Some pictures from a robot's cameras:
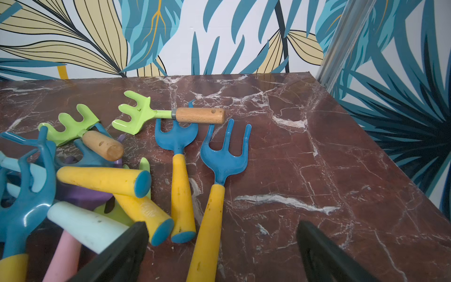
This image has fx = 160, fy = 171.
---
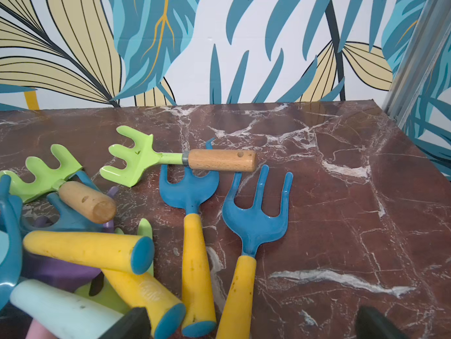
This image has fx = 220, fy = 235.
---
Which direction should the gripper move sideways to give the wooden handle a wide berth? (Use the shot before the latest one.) Right.
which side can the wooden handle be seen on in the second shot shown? Left.
